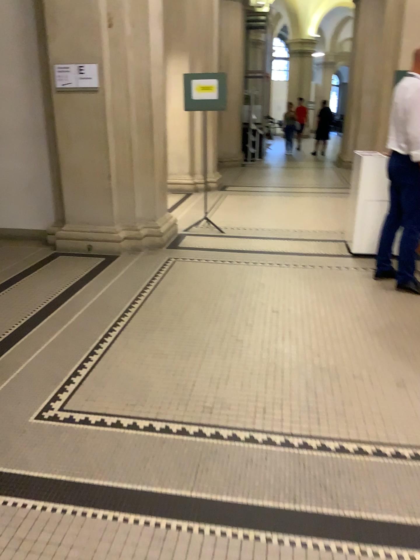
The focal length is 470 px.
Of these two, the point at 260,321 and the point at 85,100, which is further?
the point at 85,100

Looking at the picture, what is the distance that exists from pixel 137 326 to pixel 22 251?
7.44 ft

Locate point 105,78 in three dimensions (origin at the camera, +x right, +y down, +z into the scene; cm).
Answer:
(-100, -188, 448)

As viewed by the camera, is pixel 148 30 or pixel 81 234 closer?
pixel 148 30

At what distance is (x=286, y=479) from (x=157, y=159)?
3.71 metres

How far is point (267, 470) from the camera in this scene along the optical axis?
6.43 ft

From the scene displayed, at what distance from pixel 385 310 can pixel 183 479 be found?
2283mm

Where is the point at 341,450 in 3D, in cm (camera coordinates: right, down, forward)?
(59, 79, 208)

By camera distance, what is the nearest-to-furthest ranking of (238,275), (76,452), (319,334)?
(76,452), (319,334), (238,275)

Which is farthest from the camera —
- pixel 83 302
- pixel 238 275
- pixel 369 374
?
pixel 238 275

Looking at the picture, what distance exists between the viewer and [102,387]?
254cm

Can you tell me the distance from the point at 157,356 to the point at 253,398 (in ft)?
2.30

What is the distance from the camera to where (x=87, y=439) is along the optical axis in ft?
6.98

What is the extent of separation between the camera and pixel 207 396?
2471mm

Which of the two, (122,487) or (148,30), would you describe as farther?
(148,30)

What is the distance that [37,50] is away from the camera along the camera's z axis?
4.81 m

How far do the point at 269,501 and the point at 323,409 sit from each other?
0.70 m

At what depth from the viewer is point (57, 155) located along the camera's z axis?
4.99 m

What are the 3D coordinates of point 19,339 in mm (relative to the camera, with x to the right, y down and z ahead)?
(-1239, 427, 3049)

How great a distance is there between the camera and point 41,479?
6.19 ft

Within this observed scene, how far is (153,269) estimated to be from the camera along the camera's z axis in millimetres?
4398

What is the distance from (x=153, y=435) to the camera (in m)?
2.17

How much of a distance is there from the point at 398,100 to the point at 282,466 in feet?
9.67
